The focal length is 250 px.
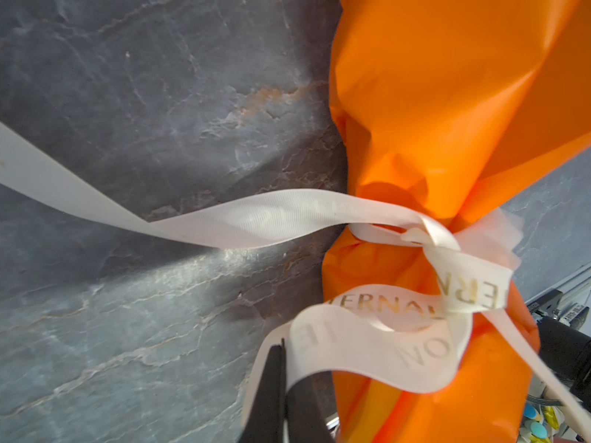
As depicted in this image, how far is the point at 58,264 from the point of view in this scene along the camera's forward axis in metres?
0.096

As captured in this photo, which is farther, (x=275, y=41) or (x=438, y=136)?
(x=275, y=41)

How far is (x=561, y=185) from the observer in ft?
1.037

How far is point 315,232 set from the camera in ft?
0.507

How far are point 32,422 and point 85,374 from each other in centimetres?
2.9

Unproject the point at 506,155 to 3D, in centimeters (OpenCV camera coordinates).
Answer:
(7.8, -2.3, 9.7)

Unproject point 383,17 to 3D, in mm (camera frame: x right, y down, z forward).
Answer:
(29, -63, 83)

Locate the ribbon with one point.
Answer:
[266,219]

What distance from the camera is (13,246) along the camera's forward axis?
0.087 metres

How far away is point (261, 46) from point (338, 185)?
0.262 feet

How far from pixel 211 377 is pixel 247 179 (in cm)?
11.6

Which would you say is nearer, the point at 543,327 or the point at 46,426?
the point at 46,426

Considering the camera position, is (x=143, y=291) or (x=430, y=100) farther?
(x=143, y=291)

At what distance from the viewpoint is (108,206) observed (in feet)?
0.321

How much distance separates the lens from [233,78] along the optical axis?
0.106 metres

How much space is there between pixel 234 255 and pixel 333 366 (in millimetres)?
74

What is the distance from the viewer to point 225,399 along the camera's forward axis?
6.42 inches

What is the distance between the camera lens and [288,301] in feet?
0.534
